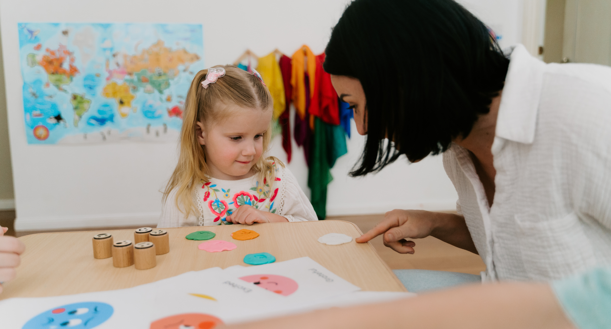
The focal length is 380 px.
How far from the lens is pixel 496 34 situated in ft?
10.2

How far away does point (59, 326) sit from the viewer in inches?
19.0

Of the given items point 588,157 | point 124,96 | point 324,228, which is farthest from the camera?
point 124,96

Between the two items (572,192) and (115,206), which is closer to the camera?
(572,192)

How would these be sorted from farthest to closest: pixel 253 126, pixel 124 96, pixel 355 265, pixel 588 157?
pixel 124 96 > pixel 253 126 > pixel 355 265 > pixel 588 157

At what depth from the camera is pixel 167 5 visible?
2713 mm

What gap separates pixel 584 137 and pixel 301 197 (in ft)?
3.14

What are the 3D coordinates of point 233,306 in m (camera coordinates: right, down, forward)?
(-0.10, 0.19, 0.52)

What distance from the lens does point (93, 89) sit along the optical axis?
2695 mm

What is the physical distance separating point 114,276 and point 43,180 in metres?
2.60

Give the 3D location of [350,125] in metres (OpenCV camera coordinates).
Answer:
(0.35, -0.30, 2.97)

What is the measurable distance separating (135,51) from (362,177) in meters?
2.39

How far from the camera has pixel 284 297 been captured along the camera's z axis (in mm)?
545

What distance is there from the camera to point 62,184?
2.75m

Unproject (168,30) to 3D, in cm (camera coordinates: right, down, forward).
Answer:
(-97, -95, 272)

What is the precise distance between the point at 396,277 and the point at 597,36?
3.15 m

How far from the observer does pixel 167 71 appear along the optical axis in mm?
2752

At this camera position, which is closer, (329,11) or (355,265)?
(355,265)

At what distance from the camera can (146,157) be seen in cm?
281

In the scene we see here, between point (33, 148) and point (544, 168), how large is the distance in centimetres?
311

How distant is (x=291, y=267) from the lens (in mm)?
651

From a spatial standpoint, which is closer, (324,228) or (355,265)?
(355,265)

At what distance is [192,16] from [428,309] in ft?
9.39
